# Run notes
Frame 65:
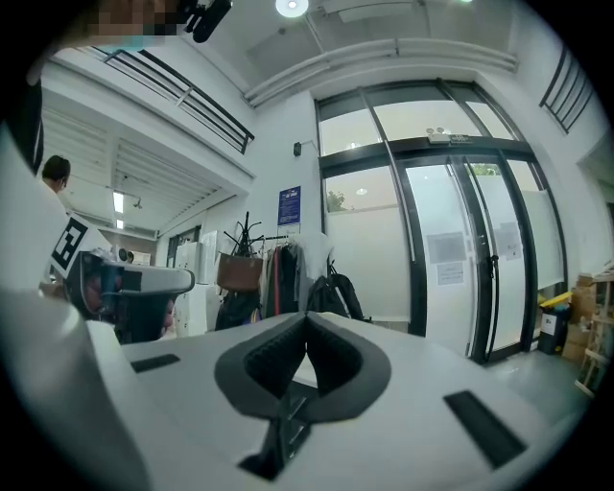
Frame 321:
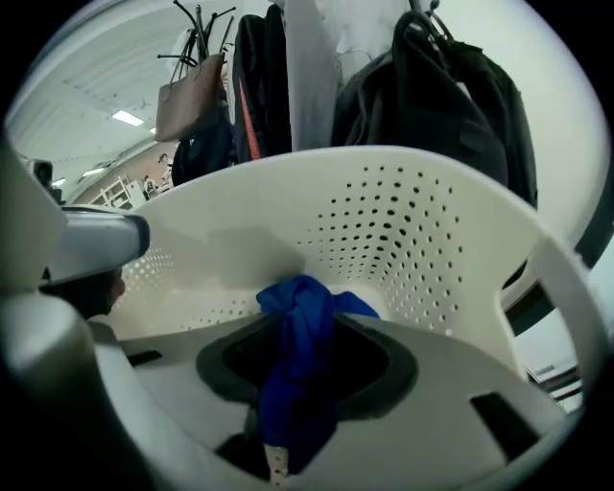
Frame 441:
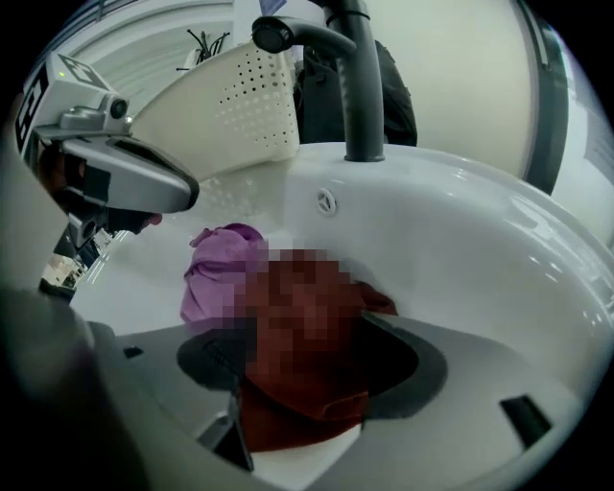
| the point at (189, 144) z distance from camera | 0.14 meters. |
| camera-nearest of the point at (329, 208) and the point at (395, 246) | The point at (395, 246). |
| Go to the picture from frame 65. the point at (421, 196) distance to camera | 1.30 meters. |
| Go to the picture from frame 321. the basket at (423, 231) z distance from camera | 0.08 meters. |
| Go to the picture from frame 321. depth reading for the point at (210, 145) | 0.40 meters. |
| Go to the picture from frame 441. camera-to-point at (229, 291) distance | 0.15 meters. |
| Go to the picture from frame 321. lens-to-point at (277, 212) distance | 0.10 meters. |
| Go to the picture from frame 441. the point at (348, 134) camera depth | 0.13 meters. |
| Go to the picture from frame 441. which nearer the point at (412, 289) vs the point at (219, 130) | The point at (412, 289). |
